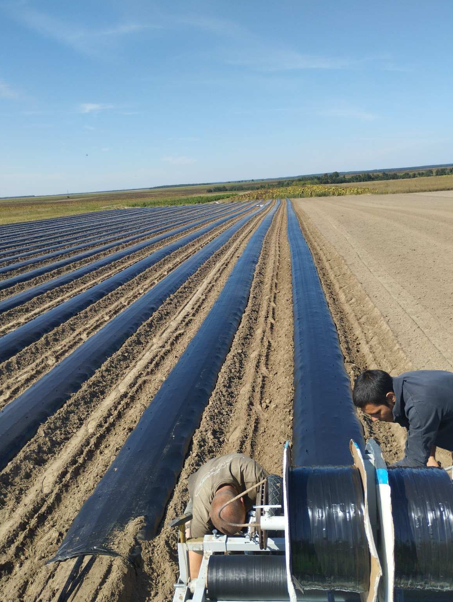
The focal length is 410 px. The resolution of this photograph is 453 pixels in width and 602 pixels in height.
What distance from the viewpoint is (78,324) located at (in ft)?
31.1

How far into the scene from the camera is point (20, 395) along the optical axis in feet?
20.9

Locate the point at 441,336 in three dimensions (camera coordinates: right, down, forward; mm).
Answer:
(3908, 636, 7485)

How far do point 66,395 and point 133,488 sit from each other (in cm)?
259

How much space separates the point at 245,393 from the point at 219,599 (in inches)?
163

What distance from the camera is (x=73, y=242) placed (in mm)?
21240

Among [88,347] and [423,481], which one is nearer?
[423,481]

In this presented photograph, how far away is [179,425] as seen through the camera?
5.39 m

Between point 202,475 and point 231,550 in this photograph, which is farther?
point 202,475

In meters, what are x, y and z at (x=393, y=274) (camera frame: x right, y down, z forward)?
(4.84, -0.76, 11.98)

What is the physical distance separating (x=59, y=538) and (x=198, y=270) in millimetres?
10762

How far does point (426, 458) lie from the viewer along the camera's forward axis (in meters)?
2.83

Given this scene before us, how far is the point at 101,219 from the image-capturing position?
3505cm

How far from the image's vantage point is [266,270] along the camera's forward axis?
13676 millimetres

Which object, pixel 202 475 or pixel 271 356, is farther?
pixel 271 356

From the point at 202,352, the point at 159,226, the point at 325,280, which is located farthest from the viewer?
the point at 159,226

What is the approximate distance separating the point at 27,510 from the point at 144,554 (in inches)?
58.5

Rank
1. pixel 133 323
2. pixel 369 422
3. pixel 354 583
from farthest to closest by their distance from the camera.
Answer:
pixel 133 323 → pixel 369 422 → pixel 354 583

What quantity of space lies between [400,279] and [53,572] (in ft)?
34.5

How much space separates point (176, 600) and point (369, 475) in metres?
1.32

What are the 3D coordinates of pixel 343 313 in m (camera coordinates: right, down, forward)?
(2.69, 0.28, 9.49)

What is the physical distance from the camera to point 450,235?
17655mm

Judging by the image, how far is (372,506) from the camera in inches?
78.5
